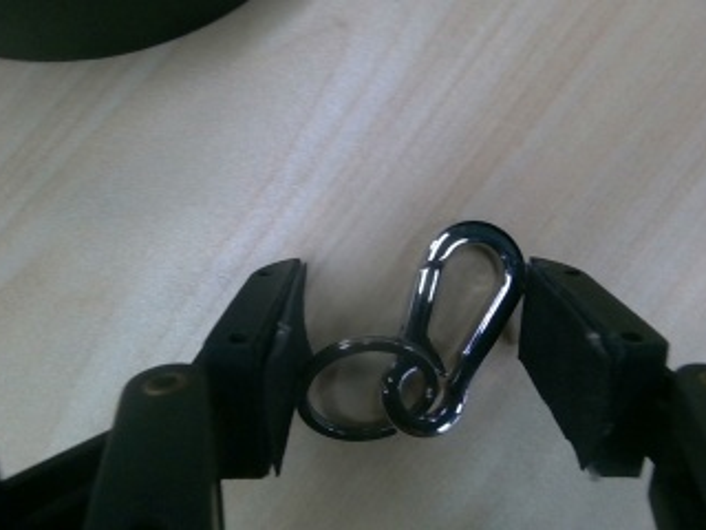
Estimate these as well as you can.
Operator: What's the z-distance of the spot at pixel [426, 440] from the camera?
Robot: 111 millimetres
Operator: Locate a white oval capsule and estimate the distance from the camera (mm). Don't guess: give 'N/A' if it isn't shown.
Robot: N/A
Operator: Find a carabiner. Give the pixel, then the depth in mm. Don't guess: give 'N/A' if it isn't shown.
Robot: [464, 321], 109 millimetres
